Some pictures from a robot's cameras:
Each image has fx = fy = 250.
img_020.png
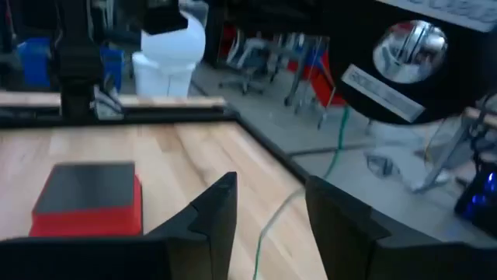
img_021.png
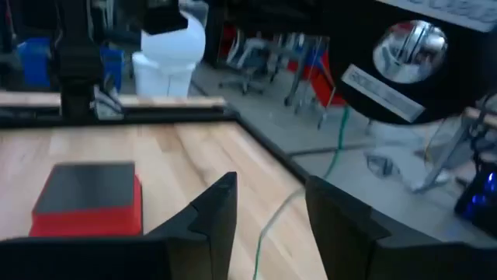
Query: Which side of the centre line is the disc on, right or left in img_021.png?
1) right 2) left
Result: 1
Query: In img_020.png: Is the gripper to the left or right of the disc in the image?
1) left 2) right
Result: 1
